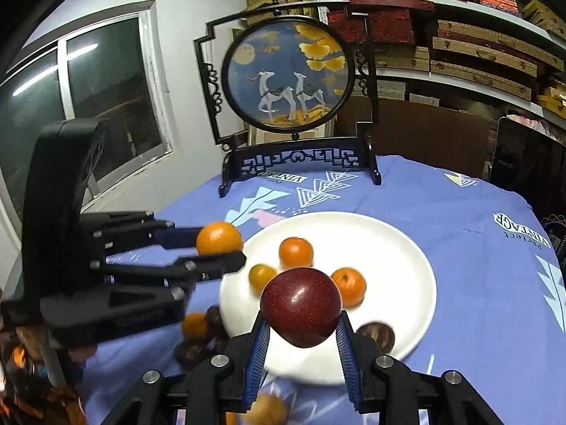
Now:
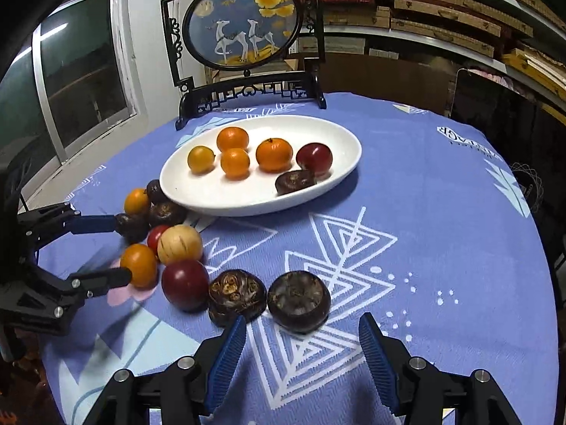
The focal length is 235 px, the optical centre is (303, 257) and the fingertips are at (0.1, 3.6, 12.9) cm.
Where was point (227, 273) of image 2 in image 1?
out of view
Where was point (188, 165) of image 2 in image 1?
[250, 286]
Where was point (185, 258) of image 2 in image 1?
out of view
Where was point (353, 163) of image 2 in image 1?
[430, 313]
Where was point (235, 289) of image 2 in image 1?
out of view
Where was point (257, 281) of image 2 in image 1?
out of view
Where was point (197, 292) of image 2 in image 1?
out of view
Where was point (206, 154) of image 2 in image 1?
[269, 274]
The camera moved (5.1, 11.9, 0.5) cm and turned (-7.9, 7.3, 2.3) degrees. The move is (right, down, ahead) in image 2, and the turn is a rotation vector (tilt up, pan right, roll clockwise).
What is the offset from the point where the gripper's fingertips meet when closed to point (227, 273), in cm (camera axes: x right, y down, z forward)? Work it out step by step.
Match in image 1: out of view, so can't triangulate
Depth by eye ≈ 16.1 cm
Right of the camera ≈ -5.4 cm
Down from the camera ≈ 1.1 cm
From the fingertips = (right, down, depth) − fingertips = (-5.4, 1.1, 16.1) − (0.1, 3.6, 12.9) = (-5.5, -2.5, 3.2) cm
Would closing now pinch that exact spot? no
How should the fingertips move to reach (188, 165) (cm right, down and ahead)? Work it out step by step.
Match in image 1: (250, 286)
Lens distortion: too large to triangulate
Depth by eye ≈ 26.5 cm
Right of the camera ≈ -15.1 cm
Down from the camera ≈ -12.1 cm
From the fingertips = (right, down, depth) − fingertips = (-15.1, -12.1, 26.5) − (0.1, 3.6, 12.9) = (-15.2, -15.7, 13.6) cm
Would closing now pinch that exact spot? no
